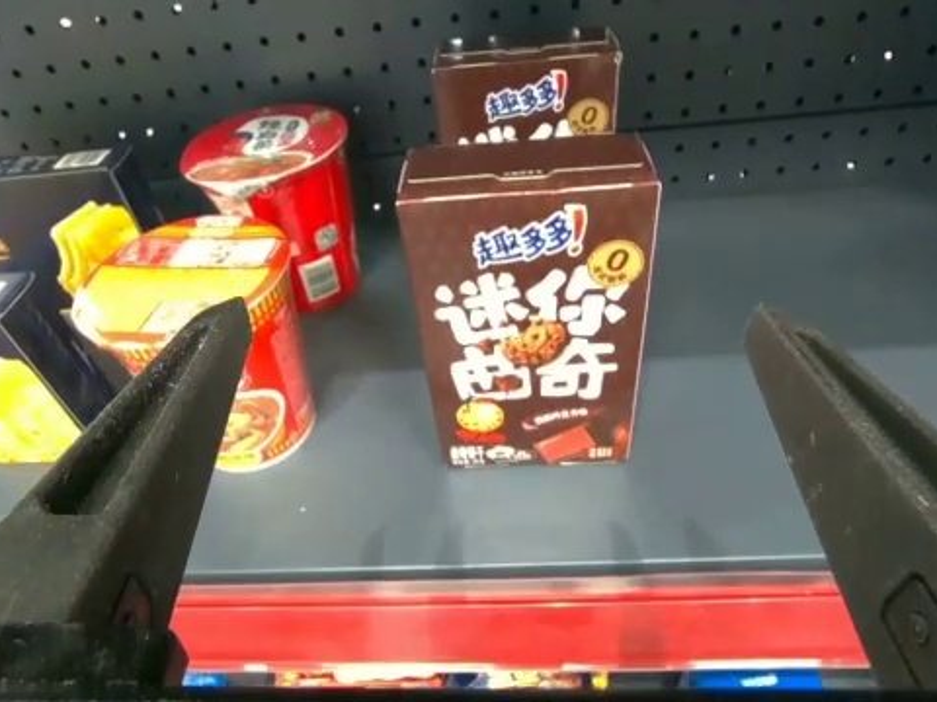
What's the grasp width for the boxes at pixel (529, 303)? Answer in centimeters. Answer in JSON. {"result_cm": 8.8}
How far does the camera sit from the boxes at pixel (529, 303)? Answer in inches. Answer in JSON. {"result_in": 9.7}
